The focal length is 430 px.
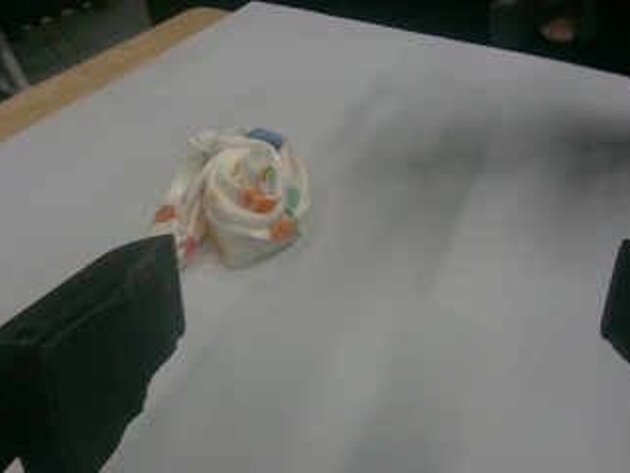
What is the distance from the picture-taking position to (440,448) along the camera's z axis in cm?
19.6

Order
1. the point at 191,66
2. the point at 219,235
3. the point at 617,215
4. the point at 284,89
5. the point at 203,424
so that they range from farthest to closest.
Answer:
the point at 191,66, the point at 284,89, the point at 617,215, the point at 219,235, the point at 203,424

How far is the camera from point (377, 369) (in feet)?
0.735

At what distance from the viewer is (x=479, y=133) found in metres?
0.371

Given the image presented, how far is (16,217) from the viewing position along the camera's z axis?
0.313 meters

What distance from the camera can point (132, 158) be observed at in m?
0.358

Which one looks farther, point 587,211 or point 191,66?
point 191,66

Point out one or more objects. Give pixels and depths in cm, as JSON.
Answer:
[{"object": "roll", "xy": [243, 203], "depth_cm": 25.6}]

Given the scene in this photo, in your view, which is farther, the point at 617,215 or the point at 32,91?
the point at 32,91

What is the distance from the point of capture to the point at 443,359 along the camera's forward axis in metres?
0.226

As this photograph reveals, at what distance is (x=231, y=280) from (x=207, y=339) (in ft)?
0.135

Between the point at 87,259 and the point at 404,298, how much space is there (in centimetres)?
20.1

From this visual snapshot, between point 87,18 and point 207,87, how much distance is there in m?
2.233

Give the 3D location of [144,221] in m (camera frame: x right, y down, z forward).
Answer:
(-0.117, -0.010, 0.306)

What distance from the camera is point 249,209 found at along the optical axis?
256 millimetres

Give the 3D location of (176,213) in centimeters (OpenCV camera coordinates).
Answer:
(-8.7, -1.4, 27.7)

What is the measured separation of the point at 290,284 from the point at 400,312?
69 millimetres

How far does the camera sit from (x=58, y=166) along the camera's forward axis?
35.4cm
